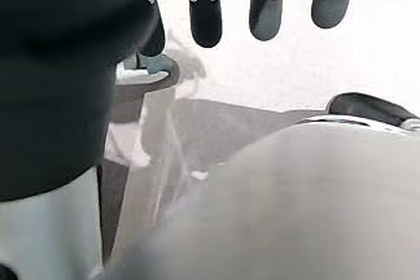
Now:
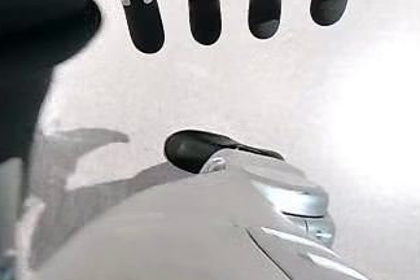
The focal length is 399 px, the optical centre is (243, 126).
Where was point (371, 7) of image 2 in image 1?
out of view
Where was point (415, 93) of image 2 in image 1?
out of view
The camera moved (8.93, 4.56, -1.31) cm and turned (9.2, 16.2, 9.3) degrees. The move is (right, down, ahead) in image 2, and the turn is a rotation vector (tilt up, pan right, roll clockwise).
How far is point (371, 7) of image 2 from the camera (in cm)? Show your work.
In image 1: out of view, so can't triangulate
Depth by eye ≈ 71.1 cm
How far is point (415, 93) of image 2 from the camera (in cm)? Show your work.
In image 1: out of view, so can't triangulate
Depth by eye ≈ 68.7 cm
